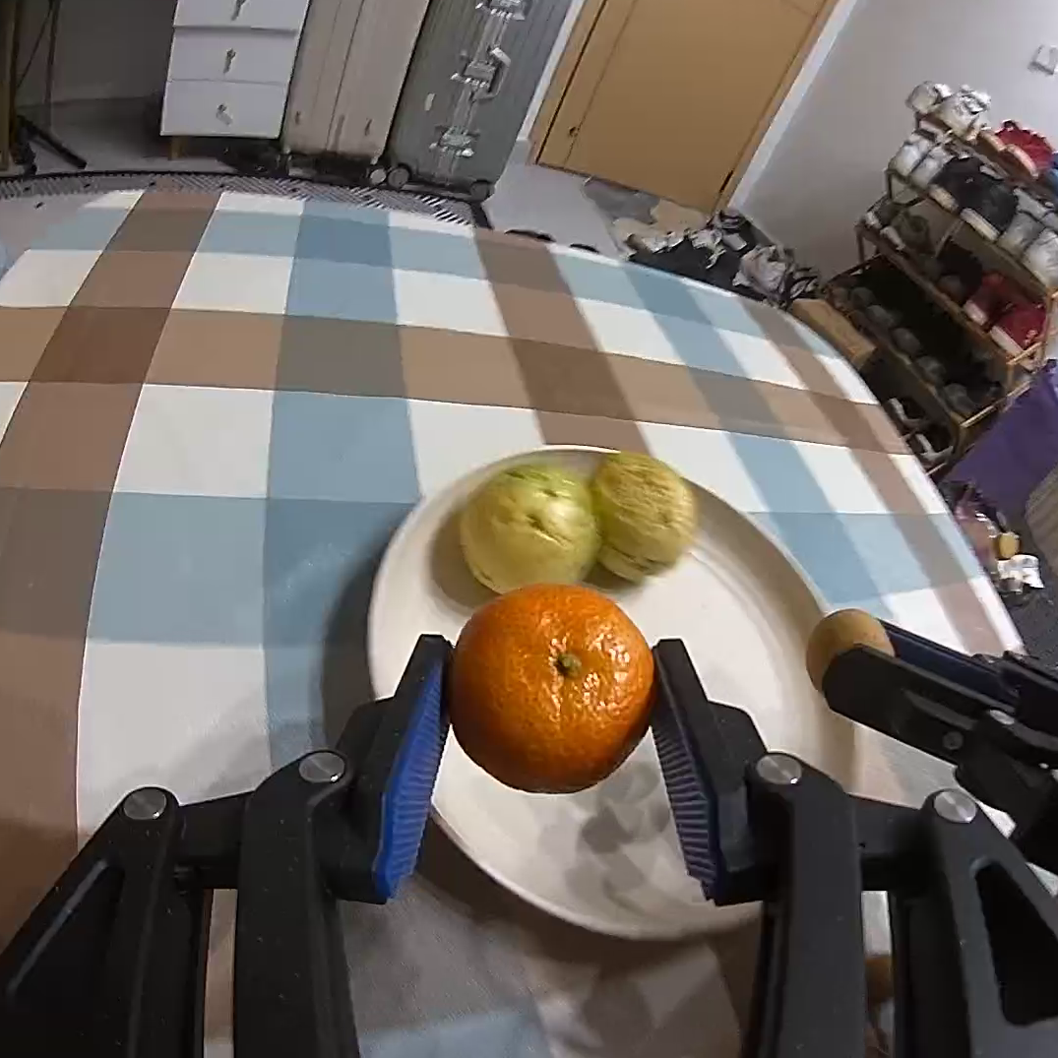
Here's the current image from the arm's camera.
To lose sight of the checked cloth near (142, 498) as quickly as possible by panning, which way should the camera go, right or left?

right

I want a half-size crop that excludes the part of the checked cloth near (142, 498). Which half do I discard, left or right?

left

